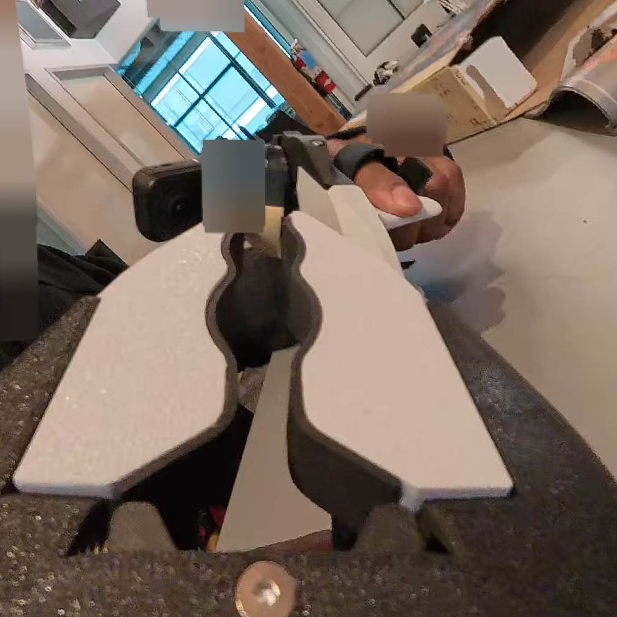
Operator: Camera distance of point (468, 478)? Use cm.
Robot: around 7.0 cm
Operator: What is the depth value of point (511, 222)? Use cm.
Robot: around 32.4 cm
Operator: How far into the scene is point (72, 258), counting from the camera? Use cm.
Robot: around 48.3 cm
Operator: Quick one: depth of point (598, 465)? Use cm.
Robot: around 7.4 cm
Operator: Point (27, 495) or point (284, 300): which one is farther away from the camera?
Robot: point (284, 300)
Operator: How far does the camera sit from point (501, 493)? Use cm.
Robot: around 7.0 cm
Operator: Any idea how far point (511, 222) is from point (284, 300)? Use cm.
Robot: around 20.7 cm
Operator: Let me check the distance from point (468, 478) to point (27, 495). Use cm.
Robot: around 5.7 cm
